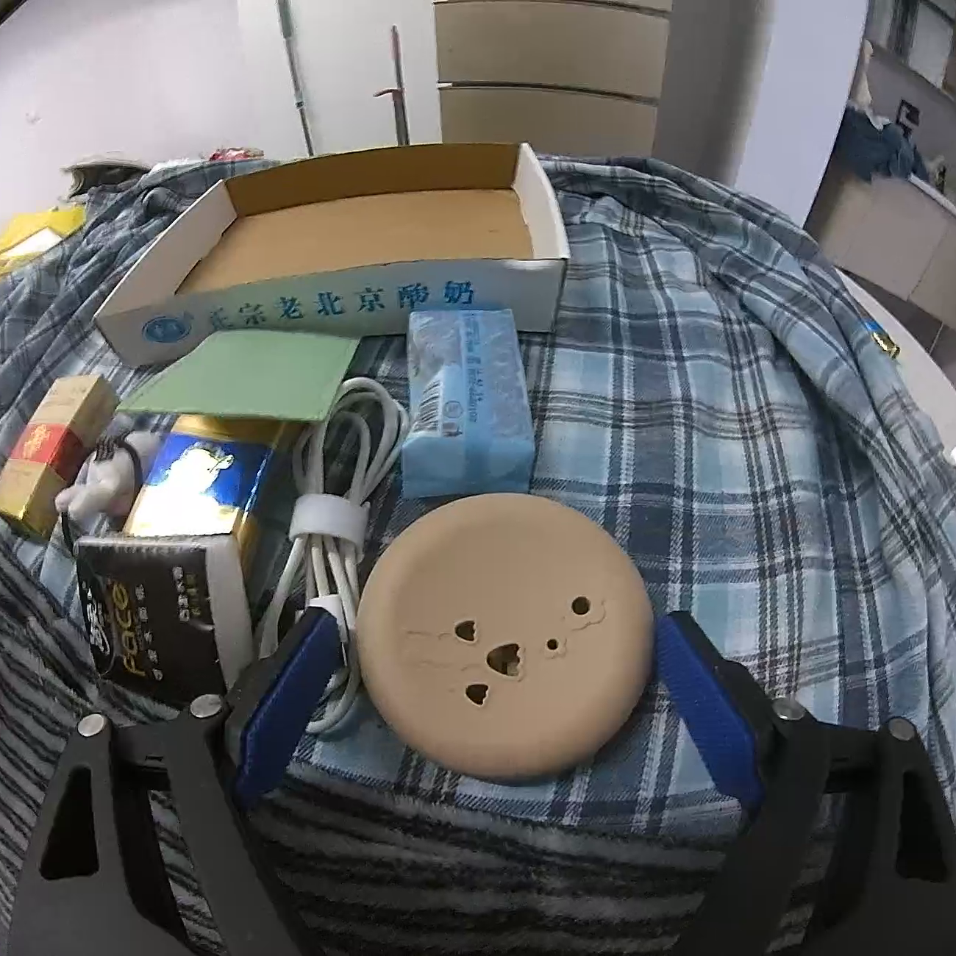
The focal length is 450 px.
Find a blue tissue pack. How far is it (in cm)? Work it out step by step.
Pixel: (466, 405)
Endpoints: (409, 404), (529, 404)
Apparent span = 529 - 409 = 120 px
Real span ≈ 3.9 cm
Distance from the camera = focal length * real span / apparent span = 450 * 3.9 / 120 = 14.6 cm
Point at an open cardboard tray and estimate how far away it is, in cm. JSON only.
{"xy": [319, 302], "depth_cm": 17.1}
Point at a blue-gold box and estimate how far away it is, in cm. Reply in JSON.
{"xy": [201, 471], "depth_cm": 13.5}
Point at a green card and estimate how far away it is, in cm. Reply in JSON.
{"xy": [245, 383], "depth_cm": 12.9}
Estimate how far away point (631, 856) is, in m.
0.080
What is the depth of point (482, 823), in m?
0.085
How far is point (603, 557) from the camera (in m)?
0.114
